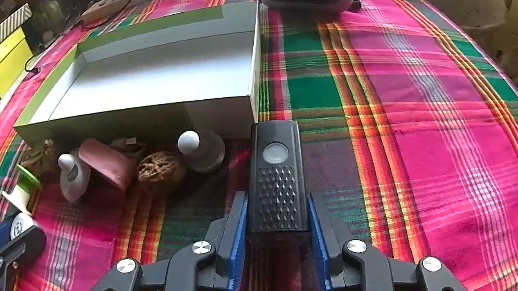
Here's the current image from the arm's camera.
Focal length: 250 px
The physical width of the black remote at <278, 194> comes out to 25 millimetres.
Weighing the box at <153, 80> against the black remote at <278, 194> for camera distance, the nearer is the black remote.
